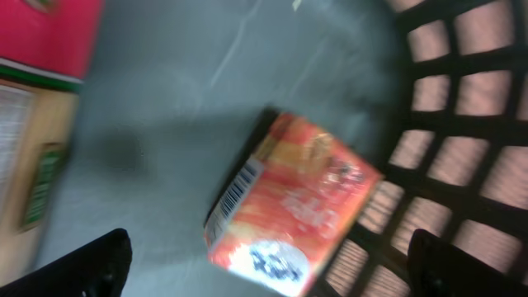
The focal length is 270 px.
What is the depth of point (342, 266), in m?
0.136
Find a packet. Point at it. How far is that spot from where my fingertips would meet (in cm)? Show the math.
Where the fingertips would meet: pixel (262, 244), depth ≈ 9.5 cm
Packet: pixel (286, 209), depth ≈ 11.3 cm
Forward = object depth − fingertip depth = 11.3 − 9.5 = 1.8 cm
Right of the fingertips ≈ 1.0 cm
Down from the fingertips ≈ -0.8 cm
Straight-line distance = √(forward² + right² + down²) = √(1.8² + 1.0² + (-0.8)²) = 2.2 cm
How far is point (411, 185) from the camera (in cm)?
12.5
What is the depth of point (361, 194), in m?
0.118
